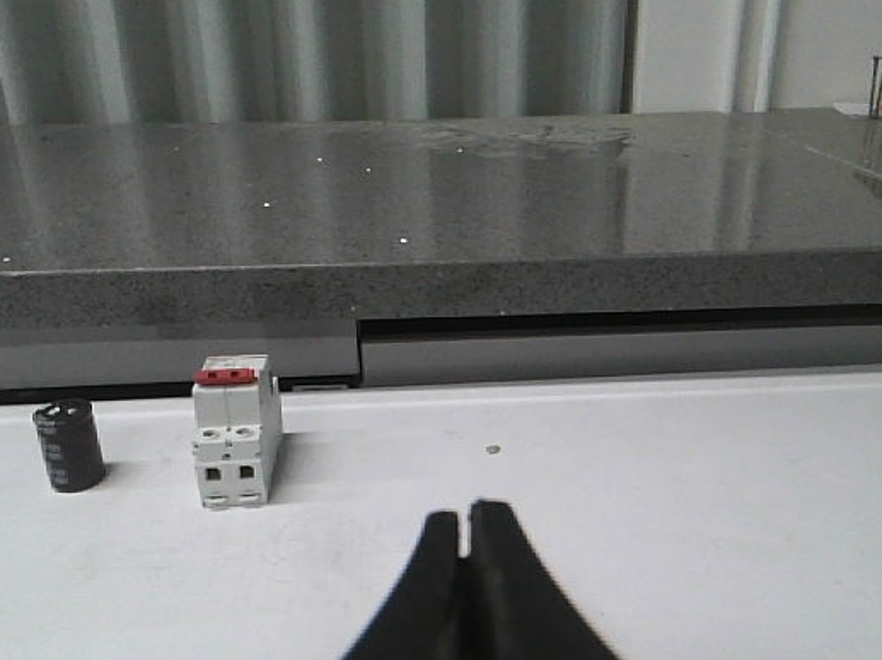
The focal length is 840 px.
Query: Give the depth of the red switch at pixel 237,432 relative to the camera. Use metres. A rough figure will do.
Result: 0.46m.
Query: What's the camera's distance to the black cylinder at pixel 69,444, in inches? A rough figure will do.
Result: 19in.
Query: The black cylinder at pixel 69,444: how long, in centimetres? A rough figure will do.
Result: 5cm.
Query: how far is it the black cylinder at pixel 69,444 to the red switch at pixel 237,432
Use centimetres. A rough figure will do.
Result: 10cm.
